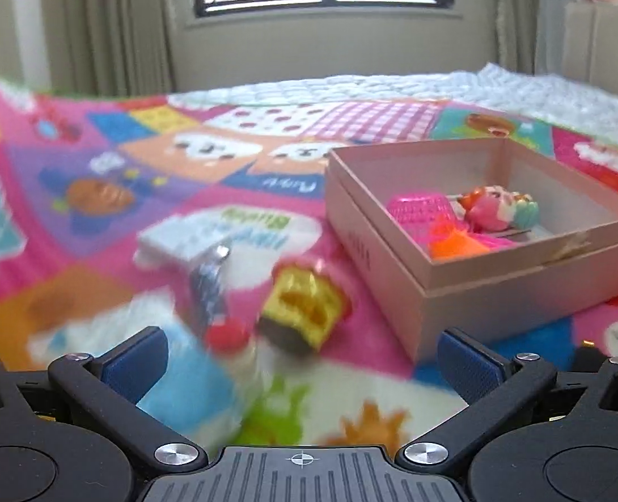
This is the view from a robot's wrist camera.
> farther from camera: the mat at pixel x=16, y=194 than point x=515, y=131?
no
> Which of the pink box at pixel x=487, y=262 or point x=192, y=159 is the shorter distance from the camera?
Looks like the pink box at pixel x=487, y=262.
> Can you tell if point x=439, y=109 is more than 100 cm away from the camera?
no
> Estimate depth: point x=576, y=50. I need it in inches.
Depth: 49.5 in.
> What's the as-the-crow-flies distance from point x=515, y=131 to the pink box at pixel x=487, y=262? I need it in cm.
Just about 49.8 cm.
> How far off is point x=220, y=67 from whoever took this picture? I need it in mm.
1944 mm from the camera.
